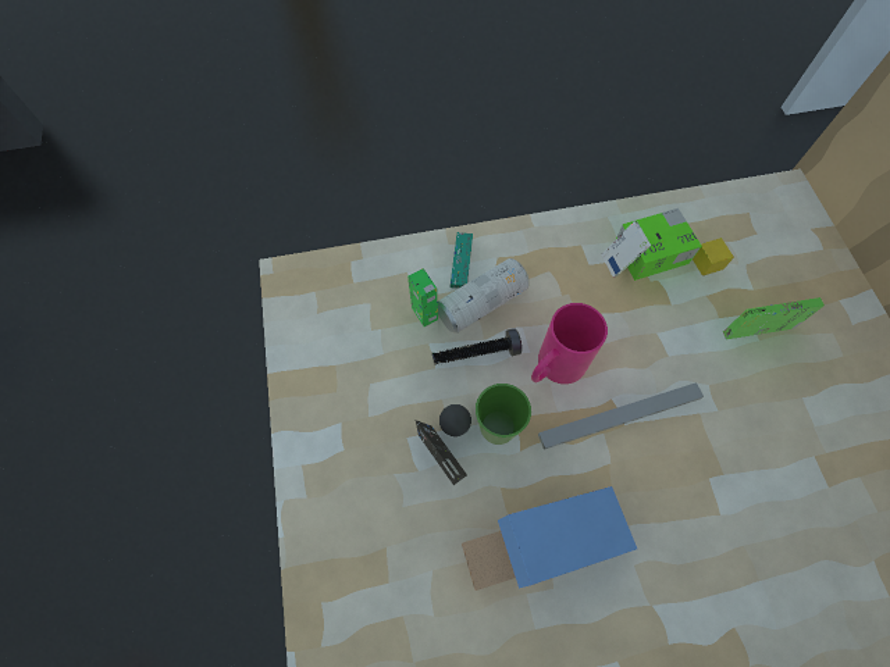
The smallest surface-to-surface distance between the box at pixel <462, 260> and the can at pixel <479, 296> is 0.9 centimeters.
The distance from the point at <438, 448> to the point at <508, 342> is 18.4 centimeters.
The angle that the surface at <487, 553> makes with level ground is 0 degrees.
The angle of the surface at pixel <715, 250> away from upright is 89 degrees.
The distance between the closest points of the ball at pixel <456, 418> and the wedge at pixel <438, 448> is 1.0 centimeters.
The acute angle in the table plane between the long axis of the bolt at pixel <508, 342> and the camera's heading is 78 degrees.
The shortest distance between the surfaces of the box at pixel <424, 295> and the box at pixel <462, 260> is 4.3 centimeters.
